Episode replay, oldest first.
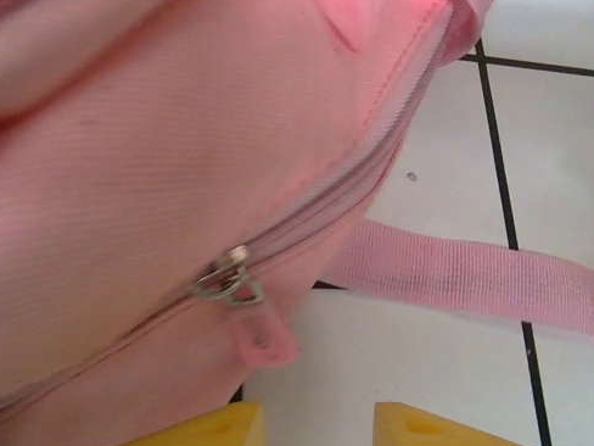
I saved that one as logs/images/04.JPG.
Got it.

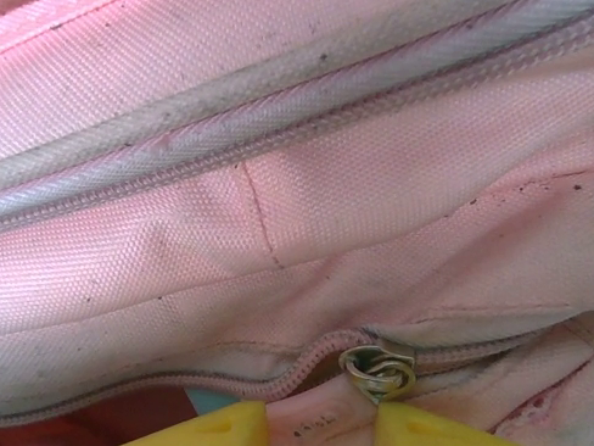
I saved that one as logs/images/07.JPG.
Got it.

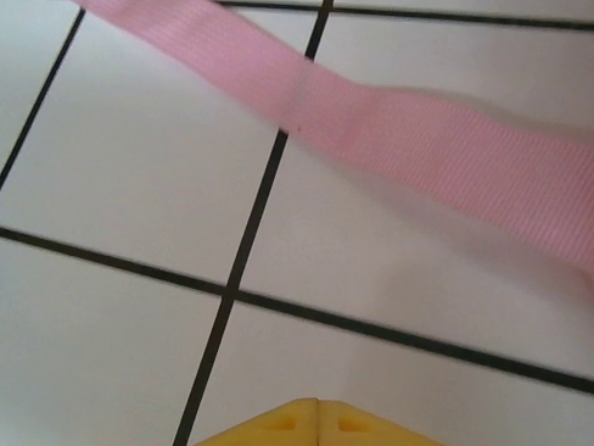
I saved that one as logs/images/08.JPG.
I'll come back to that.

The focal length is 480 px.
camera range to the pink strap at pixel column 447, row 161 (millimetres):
134
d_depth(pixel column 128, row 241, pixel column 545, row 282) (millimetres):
35
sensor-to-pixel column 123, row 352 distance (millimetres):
138
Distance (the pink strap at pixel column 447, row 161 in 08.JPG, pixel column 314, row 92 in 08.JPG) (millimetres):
48
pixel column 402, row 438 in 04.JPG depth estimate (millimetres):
72
